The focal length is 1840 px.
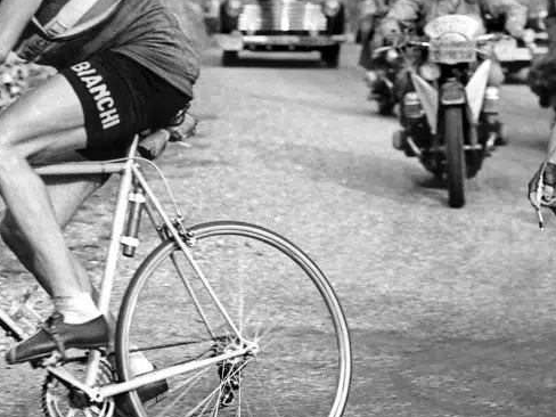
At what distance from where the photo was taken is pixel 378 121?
18.1m

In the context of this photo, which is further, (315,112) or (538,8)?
(538,8)

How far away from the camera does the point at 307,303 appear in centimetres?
548

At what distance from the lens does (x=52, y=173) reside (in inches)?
202

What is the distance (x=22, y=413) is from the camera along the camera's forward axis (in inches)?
250

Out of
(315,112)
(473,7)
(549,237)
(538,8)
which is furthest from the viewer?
(538,8)

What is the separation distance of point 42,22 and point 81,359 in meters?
0.97

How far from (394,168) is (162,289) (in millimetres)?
8793

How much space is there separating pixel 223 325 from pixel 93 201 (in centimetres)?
469

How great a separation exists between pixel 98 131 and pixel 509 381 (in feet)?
8.00

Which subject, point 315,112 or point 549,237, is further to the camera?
point 315,112

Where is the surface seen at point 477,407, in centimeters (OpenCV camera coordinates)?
(71, 70, 652)

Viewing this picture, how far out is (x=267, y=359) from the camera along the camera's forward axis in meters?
5.41

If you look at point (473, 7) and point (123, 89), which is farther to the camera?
point (473, 7)

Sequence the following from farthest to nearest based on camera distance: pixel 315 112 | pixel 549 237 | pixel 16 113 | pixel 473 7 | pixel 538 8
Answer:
pixel 538 8
pixel 315 112
pixel 473 7
pixel 549 237
pixel 16 113

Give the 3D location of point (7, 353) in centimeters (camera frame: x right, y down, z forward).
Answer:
(-76, 41, 514)

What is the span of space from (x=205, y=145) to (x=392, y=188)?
245cm

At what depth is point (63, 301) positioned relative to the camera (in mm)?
5141

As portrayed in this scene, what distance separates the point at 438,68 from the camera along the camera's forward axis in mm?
12490

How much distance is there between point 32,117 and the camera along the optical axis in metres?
5.00

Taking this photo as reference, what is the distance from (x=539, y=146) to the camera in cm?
1610

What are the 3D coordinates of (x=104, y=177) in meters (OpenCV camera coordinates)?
(-0.51, -0.09, 5.33)

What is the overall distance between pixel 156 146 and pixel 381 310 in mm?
3439
